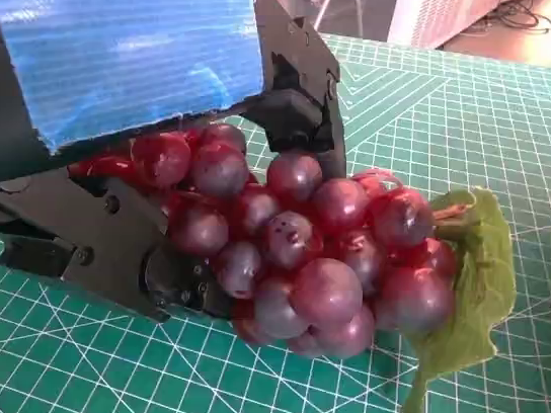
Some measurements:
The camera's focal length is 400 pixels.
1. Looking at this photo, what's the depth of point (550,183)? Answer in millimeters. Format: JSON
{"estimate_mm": 211}
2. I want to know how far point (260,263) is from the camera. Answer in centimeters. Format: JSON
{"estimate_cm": 12.8}
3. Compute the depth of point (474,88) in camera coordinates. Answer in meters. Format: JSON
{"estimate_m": 0.276}
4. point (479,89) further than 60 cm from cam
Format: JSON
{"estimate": false}
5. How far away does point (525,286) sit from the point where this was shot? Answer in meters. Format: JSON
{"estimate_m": 0.167}
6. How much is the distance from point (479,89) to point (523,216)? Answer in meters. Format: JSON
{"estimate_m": 0.121}
